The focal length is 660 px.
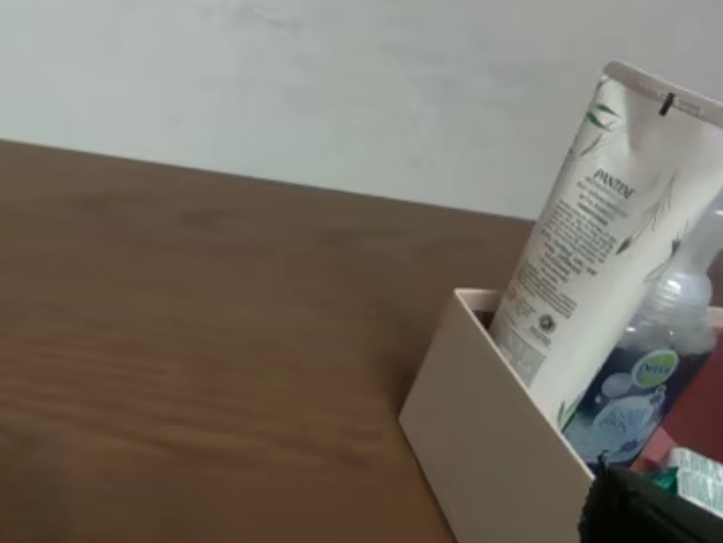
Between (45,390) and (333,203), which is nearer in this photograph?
(45,390)

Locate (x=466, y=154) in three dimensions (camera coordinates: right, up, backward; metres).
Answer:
(0.098, 0.112, -0.656)

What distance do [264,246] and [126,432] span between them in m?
0.224

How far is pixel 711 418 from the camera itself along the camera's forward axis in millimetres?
418

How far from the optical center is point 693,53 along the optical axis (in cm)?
65.6

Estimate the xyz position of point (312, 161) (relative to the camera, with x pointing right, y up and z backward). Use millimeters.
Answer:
(-47, 104, -619)

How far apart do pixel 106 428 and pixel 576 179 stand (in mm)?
244

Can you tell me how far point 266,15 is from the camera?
53.5 centimetres

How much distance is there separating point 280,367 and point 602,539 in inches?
12.41

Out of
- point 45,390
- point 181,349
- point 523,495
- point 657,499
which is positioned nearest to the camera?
point 657,499

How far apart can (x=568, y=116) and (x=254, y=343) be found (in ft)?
1.350

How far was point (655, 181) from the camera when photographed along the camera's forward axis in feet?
0.876

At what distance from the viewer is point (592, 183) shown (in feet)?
0.938

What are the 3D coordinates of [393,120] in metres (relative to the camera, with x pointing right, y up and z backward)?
(0.027, 0.138, -0.616)

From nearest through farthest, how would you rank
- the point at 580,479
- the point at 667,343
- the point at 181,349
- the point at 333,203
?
1. the point at 580,479
2. the point at 667,343
3. the point at 181,349
4. the point at 333,203

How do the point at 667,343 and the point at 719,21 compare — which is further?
the point at 719,21

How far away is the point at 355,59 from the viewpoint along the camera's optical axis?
575 millimetres

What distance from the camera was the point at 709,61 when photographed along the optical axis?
2.180ft

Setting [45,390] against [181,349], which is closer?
[45,390]

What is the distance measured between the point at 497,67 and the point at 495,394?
1.307 ft

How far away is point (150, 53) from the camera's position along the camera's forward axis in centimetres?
52.7

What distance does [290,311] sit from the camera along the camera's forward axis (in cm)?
44.6

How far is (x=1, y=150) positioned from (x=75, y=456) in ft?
1.116
